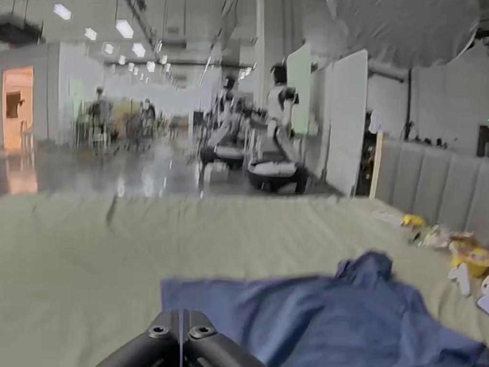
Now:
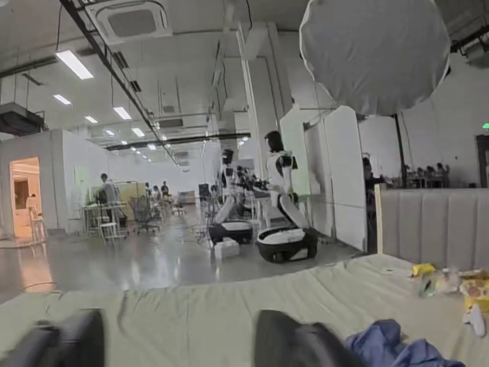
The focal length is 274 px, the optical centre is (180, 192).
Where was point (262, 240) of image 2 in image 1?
[252, 168]
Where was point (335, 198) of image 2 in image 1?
[331, 142]
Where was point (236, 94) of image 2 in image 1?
[246, 24]
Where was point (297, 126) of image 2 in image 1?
[304, 66]
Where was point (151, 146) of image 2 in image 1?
[150, 66]
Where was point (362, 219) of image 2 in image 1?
[354, 168]
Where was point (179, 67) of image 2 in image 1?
out of view
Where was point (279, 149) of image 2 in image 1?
[283, 82]
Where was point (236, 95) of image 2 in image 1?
[246, 25]
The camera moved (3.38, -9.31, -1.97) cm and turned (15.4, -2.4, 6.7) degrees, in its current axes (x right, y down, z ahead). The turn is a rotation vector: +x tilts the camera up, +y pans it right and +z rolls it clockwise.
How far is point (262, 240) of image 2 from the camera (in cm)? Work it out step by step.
Same point in image 1: (252, 168)
Lens distortion: small
With the camera's turn undone = (252, 168) rotated by (-15.4, 2.4, -6.7) degrees = (266, 233)
Disparity in y = 233 - 240 = -7 px, too small to triangulate
Depth by eye ≈ 314.4 cm
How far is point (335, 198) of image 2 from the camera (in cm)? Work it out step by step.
Same point in image 1: (331, 142)
Lens distortion: too large to triangulate
Depth by eye ≈ 339.6 cm
